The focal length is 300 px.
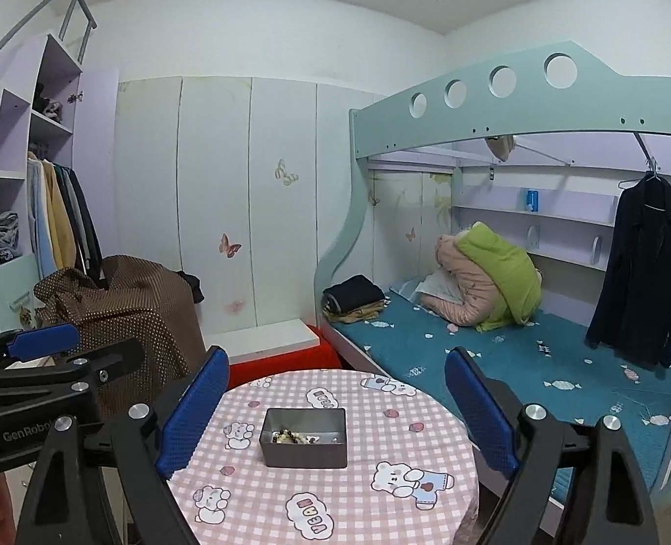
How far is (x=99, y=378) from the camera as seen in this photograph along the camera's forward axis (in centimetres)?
9.5

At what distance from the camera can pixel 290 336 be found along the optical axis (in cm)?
161.5

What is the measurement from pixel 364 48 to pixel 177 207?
5.228 ft

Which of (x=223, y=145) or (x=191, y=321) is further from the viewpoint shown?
(x=223, y=145)

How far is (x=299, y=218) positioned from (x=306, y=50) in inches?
42.83

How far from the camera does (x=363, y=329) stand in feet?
5.16

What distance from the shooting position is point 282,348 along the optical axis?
1.50 m

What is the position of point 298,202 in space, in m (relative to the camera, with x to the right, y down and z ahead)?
(-0.215, -0.401, 1.697)

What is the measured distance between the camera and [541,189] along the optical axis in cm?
152.4

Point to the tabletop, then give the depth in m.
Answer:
[337, 527], 0.321 m

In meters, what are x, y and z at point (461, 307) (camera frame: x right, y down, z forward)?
(0.682, 0.193, 1.541)

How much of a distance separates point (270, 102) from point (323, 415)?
1.60m

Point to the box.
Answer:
(304, 442)

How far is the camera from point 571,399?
809 millimetres

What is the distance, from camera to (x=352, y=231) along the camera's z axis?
1866mm

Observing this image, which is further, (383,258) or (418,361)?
(383,258)

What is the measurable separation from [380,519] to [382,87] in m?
2.18

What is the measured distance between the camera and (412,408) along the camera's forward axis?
58.2cm

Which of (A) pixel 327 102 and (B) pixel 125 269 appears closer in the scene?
(B) pixel 125 269
